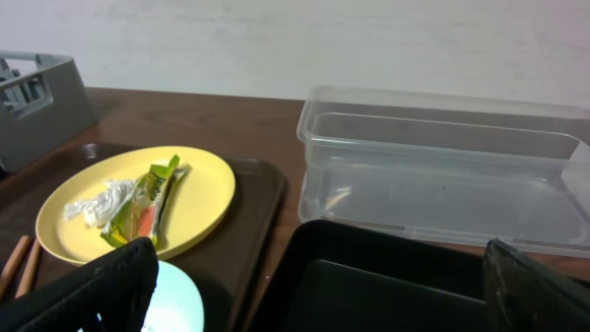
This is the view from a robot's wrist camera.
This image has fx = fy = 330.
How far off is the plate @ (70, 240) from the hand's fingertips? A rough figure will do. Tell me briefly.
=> Straight-line range from the fingertips to the plate @ (70, 240): 31 centimeters.
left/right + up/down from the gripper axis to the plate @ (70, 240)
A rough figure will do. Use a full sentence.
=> It's 23 centimeters left and 13 centimeters down in the gripper's frame.
